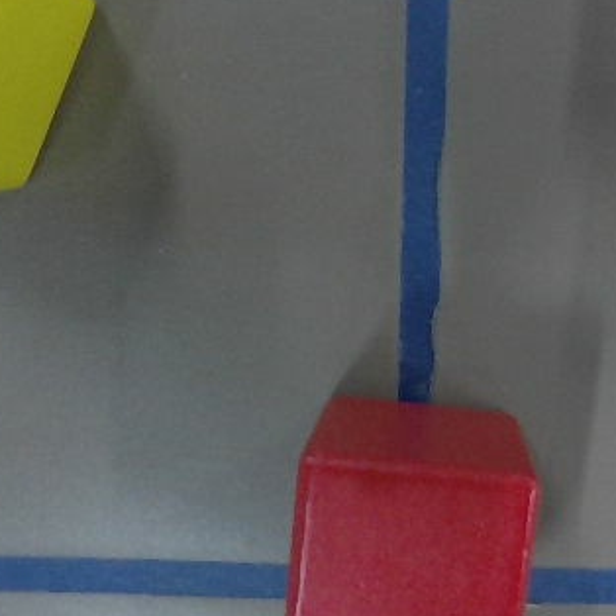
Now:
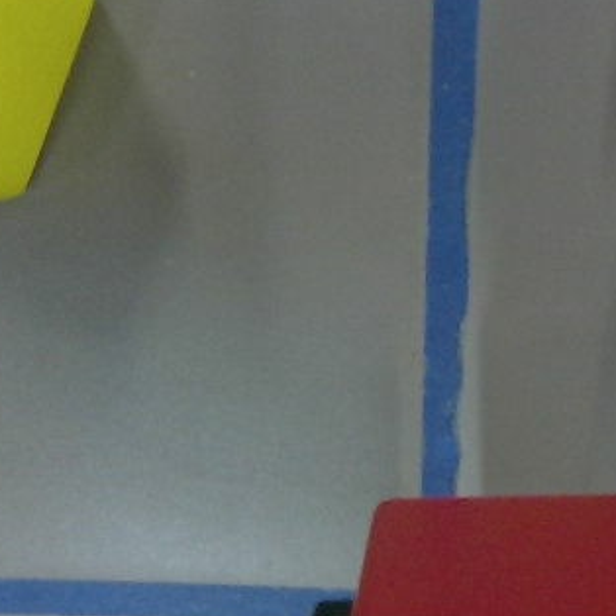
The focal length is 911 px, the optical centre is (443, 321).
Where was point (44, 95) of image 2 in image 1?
[47, 94]
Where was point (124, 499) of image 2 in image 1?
[113, 478]
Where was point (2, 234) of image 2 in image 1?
[4, 225]
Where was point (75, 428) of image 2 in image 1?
[68, 410]
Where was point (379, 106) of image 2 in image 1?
[358, 109]
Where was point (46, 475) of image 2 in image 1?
[39, 455]
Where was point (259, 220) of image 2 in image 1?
[246, 214]
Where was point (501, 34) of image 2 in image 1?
[470, 44]
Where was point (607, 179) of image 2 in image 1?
[567, 178]
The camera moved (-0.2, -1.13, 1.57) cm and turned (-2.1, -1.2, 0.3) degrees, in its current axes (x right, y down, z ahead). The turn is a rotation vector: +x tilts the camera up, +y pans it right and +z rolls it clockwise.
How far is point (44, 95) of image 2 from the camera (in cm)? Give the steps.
Same point in image 1: (47, 94)
Lens distortion: small
With the camera's turn undone = (47, 94) rotated by (2.1, 1.2, -0.3) degrees = (64, 62)
Disparity in y = 62 - 95 = -33 px
Pixels from centre = 62 - 321 = -259 px
Depth = (focal length · move down - pixels from centre · move ahead) / disparity = (911 · (-1.13) - (-259) · 1.57) / (-33) = (-1029.43 - (-406.63)) / (-33) = -622.8 / (-33) = 18.9 cm
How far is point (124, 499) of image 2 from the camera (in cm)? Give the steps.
Same point in image 1: (113, 478)
Lens distortion: small
With the camera's turn undone = (113, 478) rotated by (2.1, 1.2, -0.3) degrees = (137, 444)
Disparity in y = 444 - 499 = -55 px
Pixels from centre = 444 - 321 = 123 px
Depth = (focal length · move down - pixels from centre · move ahead) / disparity = (911 · (-1.13) - 123 · 1.57) / (-55) = (-1029.43 - 193.11) / (-55) = -1222.54 / (-55) = 22.2 cm
